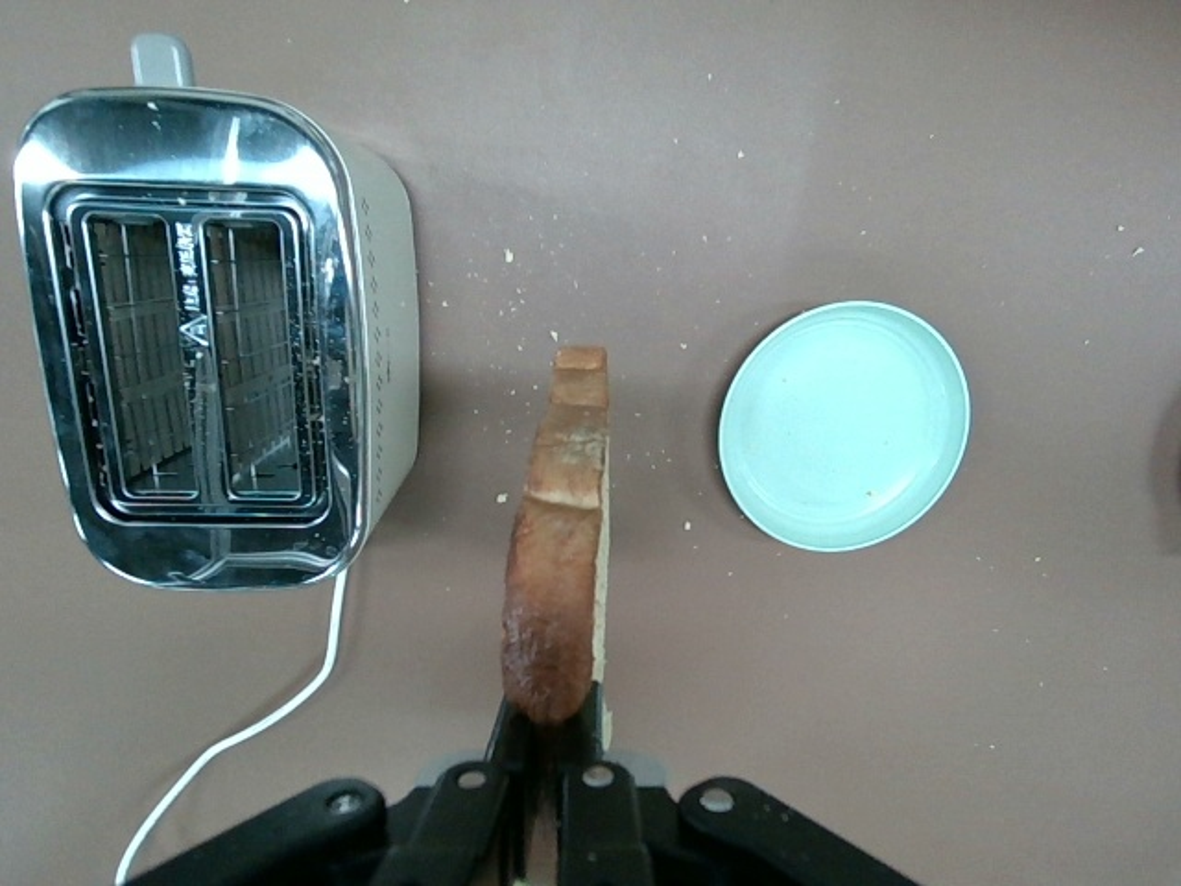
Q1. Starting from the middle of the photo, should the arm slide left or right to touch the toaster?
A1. left

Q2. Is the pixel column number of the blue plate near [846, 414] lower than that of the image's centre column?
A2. no

